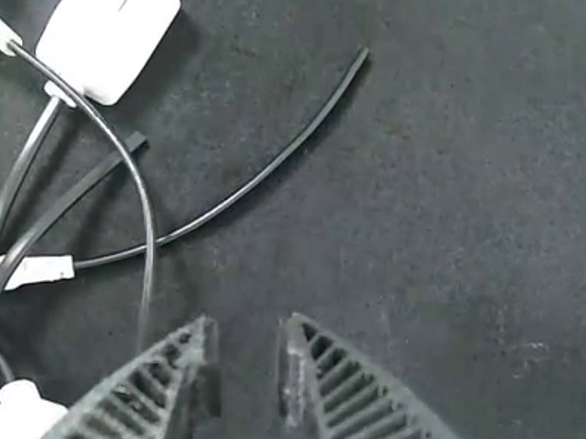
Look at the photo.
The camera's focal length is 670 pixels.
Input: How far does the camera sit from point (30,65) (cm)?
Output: Approximately 24.3 cm.
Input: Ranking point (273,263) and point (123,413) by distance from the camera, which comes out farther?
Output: Point (273,263) is more distant.
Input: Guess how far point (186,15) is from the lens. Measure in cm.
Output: Looks like 25.0 cm.
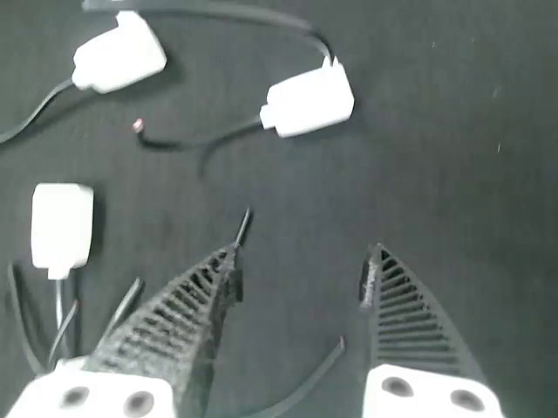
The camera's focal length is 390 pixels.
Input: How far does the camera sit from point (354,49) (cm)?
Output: Approximately 26.2 cm.
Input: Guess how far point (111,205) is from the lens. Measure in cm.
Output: Looks like 26.5 cm.
